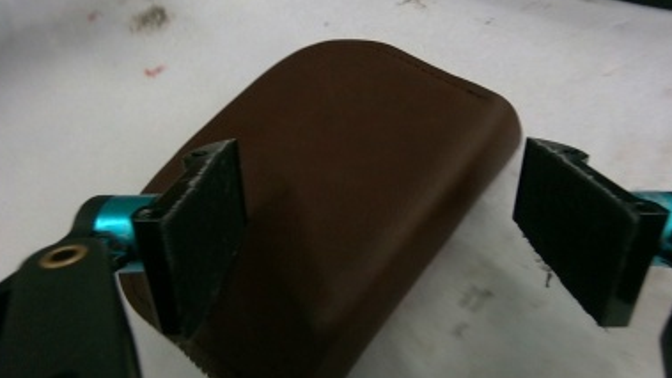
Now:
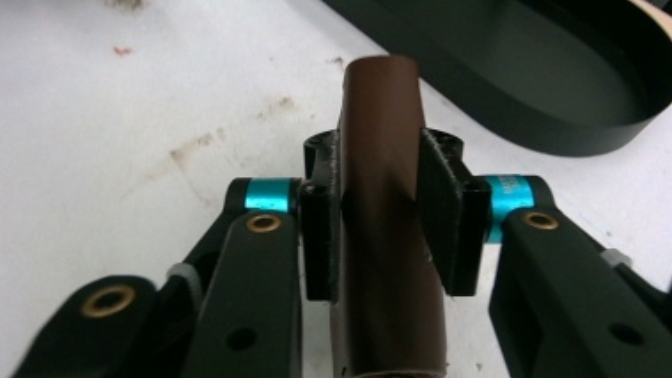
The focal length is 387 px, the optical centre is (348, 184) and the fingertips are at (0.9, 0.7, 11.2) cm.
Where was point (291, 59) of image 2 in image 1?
[352, 16]
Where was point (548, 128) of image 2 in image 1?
out of view
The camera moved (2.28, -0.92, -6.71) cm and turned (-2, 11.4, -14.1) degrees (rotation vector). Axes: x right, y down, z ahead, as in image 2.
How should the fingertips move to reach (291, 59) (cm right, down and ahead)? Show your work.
Match in image 1: (352, 16)
Lens distortion: small
With the camera's turn undone = (352, 16) rotated by (2, -11.4, 14.1) degrees = (318, -5)
Parallax in y = -5 - 59 = -64 px
Pixels from centre = -5 - 184 = -189 px
Depth = (focal length × move down - pixels from centre × move ahead) / parallax = (387 × (-0.92) - (-189) × (-6.71)) / (-64) = (-356.04 - 1268.19) / (-64) = -1624.23 / (-64) = 25.4 cm
Right of the camera = (x - centre x) × depth / focal length = (291 - 348) × 25.4 / 387 = -3.7 cm
Down from the camera = (y - centre y) × depth / focal length = (59 - 184) × 25.4 / 387 = -8.2 cm
Offset = (right, down, depth) - fingertips = (-3.7, -8.2, 25.4) - (0.9, 0.7, 11.2) = (-4.6, -8.9, 14.2) cm
Between the fingers? no
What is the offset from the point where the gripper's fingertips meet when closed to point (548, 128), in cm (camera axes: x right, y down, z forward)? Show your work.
Match in image 1: out of view, so can't triangulate
Depth by eye ≈ 21.4 cm
Right of the camera = (x - centre x) × depth / focal length = (548 - 348) × 21.4 / 387 = 11.1 cm
Down from the camera = (y - centre y) × depth / focal length = (128 - 184) × 21.4 / 387 = -3.1 cm
Offset = (right, down, depth) - fingertips = (11.1, -3.1, 21.4) - (0.9, 0.7, 11.2) = (10.2, -3.8, 10.2) cm
Between the fingers? no
